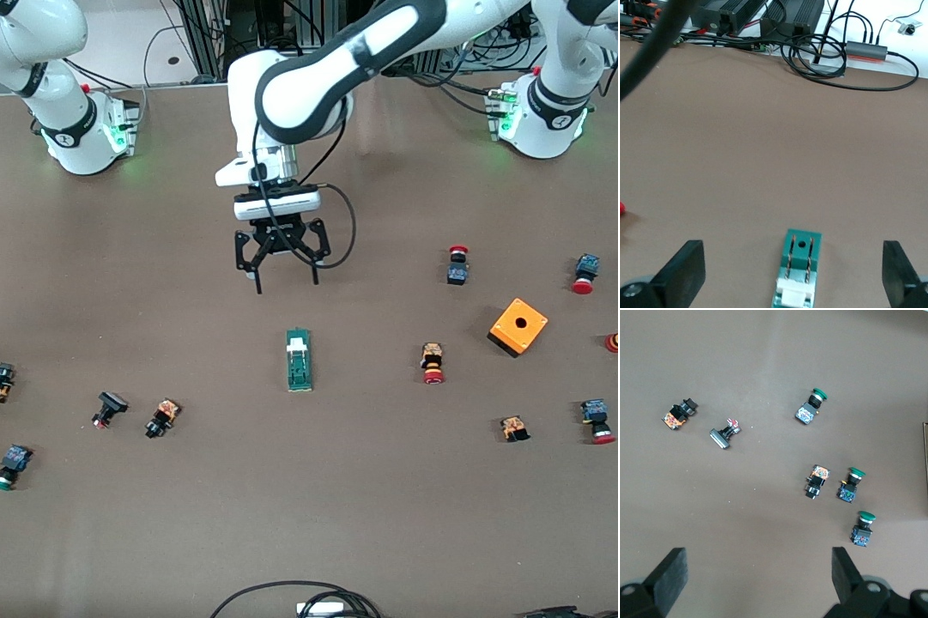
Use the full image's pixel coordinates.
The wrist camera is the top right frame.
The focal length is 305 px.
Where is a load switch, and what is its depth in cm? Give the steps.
Location: (794, 280)
Opposite edges: (776, 279), (816, 285)
Size in the image = sqrt((816 - 776)^2 + (285 - 279)^2) = 40 px
Real size: about 4.1 cm
Depth = focal length * real size / size in the image = 305 * 4.1 / 40 = 31.3 cm
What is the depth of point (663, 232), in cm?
38.9
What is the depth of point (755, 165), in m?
0.473
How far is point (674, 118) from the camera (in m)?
0.532
